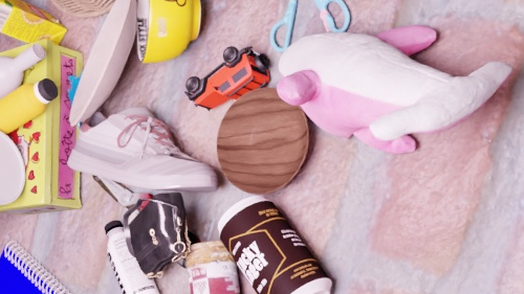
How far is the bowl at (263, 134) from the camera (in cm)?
106.9
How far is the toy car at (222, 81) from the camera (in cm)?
110.4
